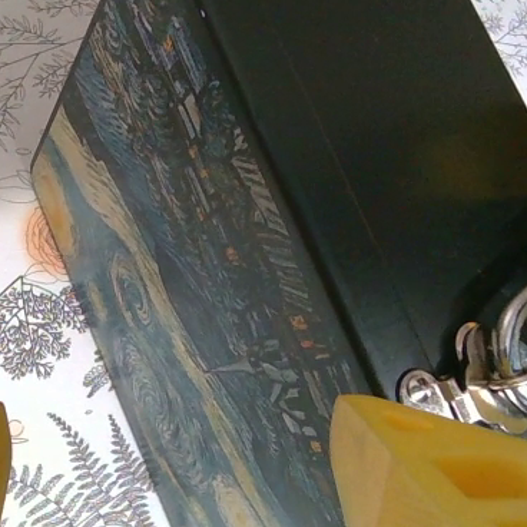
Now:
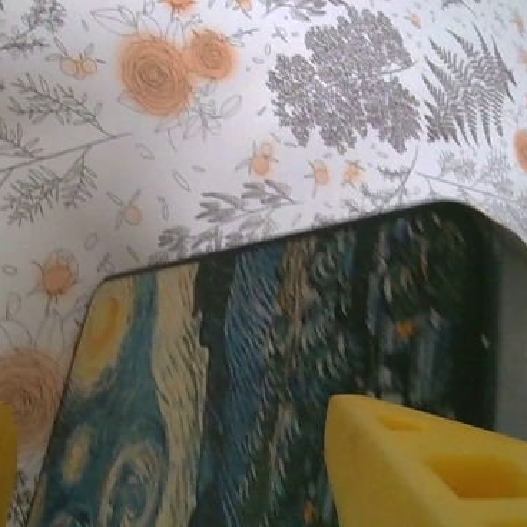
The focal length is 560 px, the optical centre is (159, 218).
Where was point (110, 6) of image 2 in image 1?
out of view
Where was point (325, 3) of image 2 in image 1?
out of view
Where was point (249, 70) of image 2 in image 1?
out of view
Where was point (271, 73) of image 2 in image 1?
out of view
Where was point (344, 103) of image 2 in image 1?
out of view
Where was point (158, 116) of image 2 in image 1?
hidden
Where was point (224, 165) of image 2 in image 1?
hidden
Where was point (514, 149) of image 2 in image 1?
out of view
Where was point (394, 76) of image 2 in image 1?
out of view
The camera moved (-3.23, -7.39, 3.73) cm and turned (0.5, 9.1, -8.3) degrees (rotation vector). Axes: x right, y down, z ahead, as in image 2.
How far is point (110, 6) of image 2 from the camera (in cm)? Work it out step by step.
Match in image 1: out of view, so can't triangulate
Estimated depth ≈ 28.8 cm
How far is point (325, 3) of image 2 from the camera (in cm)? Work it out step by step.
Match in image 1: out of view, so can't triangulate
Estimated depth ≈ 37.7 cm
